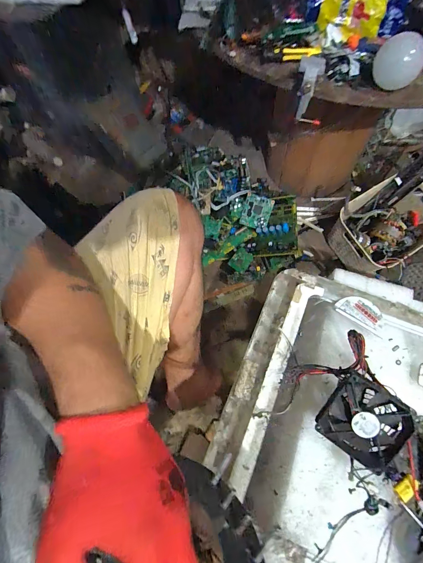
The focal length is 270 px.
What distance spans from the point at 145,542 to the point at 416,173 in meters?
0.92

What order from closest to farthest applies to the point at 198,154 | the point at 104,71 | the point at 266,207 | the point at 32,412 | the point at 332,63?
the point at 32,412
the point at 332,63
the point at 266,207
the point at 198,154
the point at 104,71

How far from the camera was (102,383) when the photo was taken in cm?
22.8

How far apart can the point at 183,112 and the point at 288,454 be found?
123.7 cm

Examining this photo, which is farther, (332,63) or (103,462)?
(332,63)

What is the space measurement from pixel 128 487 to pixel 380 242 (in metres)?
0.75

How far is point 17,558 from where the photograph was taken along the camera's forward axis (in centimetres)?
20.6

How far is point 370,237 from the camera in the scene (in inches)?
28.09

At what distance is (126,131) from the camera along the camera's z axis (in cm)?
94.7

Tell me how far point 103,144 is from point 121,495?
3.575 ft

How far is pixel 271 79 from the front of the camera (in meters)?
0.43

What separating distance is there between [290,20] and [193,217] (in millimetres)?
375

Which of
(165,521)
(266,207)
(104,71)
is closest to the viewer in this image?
(165,521)

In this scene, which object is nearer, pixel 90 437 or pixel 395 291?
pixel 90 437

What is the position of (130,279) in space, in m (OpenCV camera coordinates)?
(-0.099, -0.003, 0.358)

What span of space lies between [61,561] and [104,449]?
0.06 meters

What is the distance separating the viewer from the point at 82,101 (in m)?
0.94

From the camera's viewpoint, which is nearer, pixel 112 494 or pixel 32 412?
pixel 112 494

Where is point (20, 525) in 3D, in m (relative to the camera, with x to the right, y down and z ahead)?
(-0.136, 0.177, 0.215)

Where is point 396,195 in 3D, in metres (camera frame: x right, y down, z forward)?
(0.522, -0.241, 0.718)

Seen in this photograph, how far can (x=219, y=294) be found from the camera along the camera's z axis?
0.82 meters

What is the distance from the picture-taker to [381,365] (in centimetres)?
39.8

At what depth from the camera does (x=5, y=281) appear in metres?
0.27
